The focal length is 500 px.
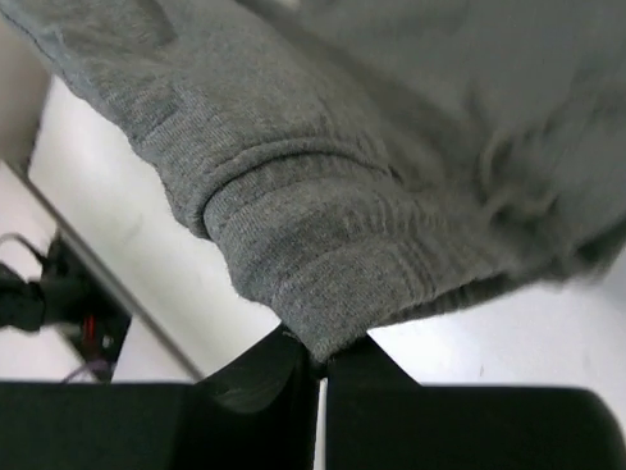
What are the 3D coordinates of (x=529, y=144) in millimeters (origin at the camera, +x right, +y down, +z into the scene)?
(127, -54, 286)

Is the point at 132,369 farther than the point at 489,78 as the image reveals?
Yes

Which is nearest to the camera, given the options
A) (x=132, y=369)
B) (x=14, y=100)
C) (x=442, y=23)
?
(x=442, y=23)

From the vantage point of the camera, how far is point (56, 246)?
0.697 metres

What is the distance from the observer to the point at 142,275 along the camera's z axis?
600mm

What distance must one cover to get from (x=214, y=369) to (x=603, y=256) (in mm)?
383

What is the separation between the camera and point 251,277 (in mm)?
116

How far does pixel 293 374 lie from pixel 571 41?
0.998 ft

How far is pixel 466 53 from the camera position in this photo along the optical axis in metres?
0.310

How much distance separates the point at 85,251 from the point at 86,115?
0.581ft

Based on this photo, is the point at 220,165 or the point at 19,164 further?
the point at 19,164

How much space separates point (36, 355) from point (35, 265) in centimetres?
12.8

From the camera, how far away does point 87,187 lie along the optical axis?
0.671 m

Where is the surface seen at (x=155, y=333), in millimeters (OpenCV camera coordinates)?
(-176, 111, 578)

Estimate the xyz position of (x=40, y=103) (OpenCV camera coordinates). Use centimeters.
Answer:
(-41.0, -19.9, 77.9)

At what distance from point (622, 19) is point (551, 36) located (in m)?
0.042

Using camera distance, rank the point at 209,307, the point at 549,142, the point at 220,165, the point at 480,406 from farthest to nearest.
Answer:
the point at 209,307, the point at 549,142, the point at 220,165, the point at 480,406

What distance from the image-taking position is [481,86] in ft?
0.993

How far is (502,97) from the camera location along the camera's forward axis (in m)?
0.297

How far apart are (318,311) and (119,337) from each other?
0.568 metres

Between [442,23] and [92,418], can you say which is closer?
[92,418]

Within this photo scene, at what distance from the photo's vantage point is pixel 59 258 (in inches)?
27.22

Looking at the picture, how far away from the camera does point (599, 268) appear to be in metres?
0.312
